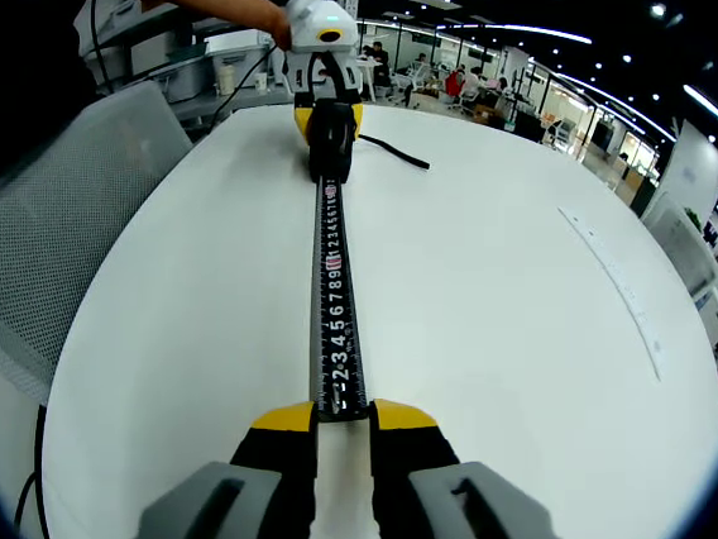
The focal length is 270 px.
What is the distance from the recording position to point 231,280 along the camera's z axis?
17.3 centimetres

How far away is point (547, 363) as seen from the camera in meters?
0.151

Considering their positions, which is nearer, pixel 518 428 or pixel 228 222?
pixel 518 428

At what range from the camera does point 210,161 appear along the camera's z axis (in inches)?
11.98

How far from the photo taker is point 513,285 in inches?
7.90

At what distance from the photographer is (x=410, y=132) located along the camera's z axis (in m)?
0.442

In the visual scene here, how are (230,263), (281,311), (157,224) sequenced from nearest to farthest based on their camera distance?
(281,311)
(230,263)
(157,224)

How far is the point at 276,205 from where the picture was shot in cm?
23.8

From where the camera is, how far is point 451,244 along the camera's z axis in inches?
8.86

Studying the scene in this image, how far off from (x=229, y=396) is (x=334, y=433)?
0.059 meters

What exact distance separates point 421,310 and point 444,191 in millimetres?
176

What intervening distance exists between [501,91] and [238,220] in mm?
5393

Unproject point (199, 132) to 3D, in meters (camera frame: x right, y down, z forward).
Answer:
(-0.989, -0.871, 1.301)

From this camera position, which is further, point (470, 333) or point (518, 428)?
point (470, 333)

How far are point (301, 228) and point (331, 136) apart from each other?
4.03 inches

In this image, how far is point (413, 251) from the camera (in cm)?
21.4

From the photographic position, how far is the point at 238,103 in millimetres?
893

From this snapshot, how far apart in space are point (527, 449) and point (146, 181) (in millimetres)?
474

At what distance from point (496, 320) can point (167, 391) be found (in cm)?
22.0

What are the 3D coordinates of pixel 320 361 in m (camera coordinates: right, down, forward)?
(-0.020, 0.047, 0.132)

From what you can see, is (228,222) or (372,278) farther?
(228,222)

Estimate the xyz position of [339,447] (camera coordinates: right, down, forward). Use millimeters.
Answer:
(-9, 87, 110)

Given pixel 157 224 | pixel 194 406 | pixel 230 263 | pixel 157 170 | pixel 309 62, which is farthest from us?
pixel 157 170
